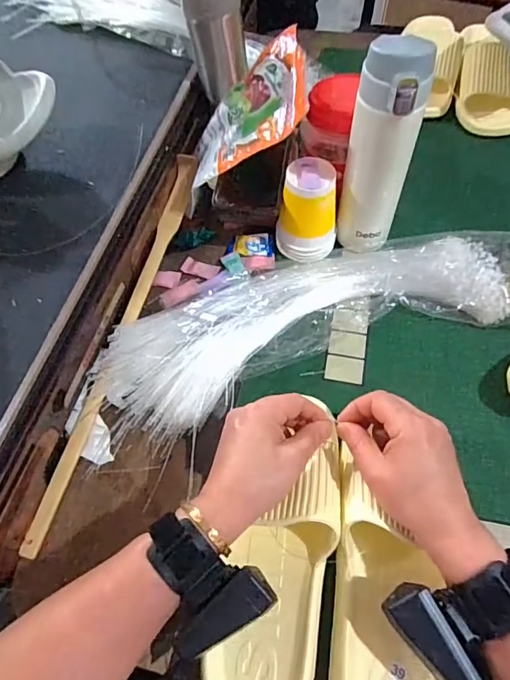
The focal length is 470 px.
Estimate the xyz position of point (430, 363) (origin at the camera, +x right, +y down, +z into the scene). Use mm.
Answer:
(185, 25, 497)

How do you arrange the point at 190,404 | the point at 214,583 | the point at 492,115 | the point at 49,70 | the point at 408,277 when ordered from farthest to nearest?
the point at 492,115, the point at 49,70, the point at 408,277, the point at 190,404, the point at 214,583

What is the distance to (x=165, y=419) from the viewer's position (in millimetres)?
451

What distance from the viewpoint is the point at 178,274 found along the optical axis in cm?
56.8

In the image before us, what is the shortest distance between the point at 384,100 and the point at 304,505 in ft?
1.138

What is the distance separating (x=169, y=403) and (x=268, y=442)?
0.142m

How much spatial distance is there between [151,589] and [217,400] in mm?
192

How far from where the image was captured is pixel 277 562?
1.260 feet

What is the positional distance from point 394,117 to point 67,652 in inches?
18.57

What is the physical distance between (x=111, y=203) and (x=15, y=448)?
0.257m

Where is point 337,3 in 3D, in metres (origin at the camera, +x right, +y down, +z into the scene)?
(0.395, -1.619, 2.266)

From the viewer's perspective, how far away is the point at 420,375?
49.1 centimetres

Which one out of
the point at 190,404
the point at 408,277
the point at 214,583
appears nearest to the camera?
the point at 214,583

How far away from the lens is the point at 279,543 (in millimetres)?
391

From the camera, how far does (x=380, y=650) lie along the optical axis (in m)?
0.355

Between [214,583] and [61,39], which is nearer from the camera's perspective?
[214,583]

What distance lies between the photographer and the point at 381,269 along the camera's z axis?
1.719 ft

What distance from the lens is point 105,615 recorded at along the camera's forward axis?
29.8 cm

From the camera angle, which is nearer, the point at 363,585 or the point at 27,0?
the point at 363,585

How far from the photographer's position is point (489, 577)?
30.6 centimetres

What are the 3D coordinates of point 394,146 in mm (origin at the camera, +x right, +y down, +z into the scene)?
(134, -186, 452)

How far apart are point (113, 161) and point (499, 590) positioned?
51.9 centimetres

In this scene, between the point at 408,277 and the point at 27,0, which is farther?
the point at 27,0
